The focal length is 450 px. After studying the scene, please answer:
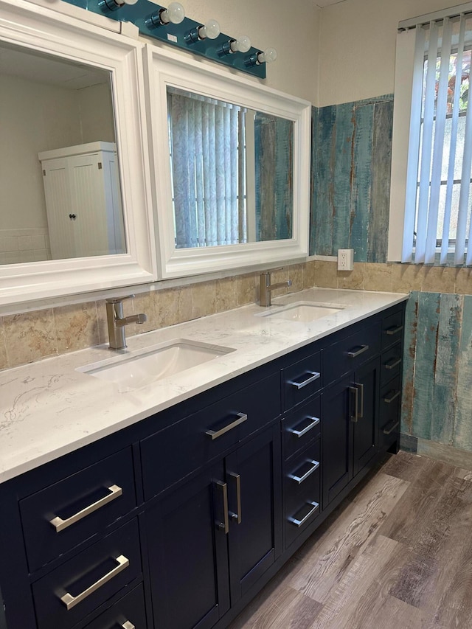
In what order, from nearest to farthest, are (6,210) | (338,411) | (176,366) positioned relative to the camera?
1. (6,210)
2. (176,366)
3. (338,411)

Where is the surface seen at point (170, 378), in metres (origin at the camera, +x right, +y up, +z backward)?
(-0.18, -0.17, -1.21)

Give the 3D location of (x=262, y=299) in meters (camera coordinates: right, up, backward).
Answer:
(0.13, 0.08, -2.21)

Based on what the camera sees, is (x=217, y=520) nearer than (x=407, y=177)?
Yes

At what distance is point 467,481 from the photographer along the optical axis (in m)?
2.29

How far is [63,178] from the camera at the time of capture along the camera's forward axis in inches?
54.5

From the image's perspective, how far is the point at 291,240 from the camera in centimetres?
244

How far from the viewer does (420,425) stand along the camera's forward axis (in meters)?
2.51

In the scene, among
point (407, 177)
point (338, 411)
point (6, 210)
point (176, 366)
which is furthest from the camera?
point (407, 177)

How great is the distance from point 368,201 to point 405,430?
1.30 m

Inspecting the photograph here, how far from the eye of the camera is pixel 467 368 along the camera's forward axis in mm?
2295

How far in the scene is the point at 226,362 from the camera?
4.42 feet

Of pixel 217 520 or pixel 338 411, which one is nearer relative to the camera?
pixel 217 520

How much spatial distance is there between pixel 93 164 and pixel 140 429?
91cm

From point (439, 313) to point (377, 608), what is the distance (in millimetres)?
1400

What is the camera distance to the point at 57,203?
137 cm

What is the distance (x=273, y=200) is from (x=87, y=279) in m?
1.17

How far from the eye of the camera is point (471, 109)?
80.6 inches

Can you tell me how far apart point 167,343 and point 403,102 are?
172 cm

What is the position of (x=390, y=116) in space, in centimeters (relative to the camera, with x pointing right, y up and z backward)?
(79, 102, -232)

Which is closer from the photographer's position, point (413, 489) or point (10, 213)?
point (10, 213)

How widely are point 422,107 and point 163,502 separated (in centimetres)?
215

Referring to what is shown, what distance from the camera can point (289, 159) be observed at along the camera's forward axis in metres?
2.37
